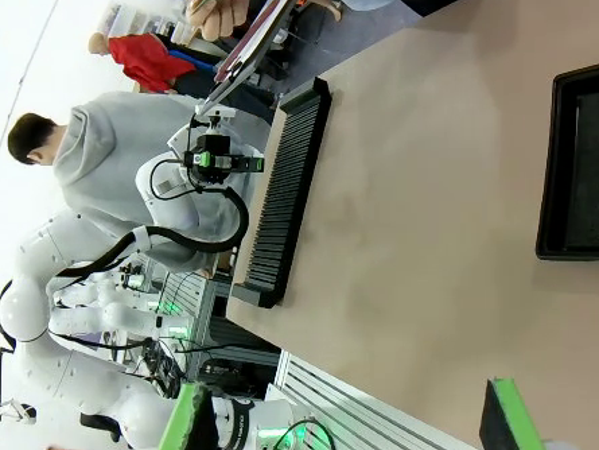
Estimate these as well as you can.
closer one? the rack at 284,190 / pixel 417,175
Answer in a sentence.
Of the rack at 284,190 and pixel 417,175, nearest the camera position is pixel 417,175.
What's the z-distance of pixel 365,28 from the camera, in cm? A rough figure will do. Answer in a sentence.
Pixel 365,28 has a depth from the camera of 296cm.
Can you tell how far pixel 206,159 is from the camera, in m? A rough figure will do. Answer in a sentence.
Measured from the camera, pixel 206,159 is 0.89m away.
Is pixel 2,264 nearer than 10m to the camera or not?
Yes
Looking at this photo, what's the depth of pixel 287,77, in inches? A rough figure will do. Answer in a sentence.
The distance between the lens and pixel 287,77 is 162in.
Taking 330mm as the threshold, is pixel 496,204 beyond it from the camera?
Yes
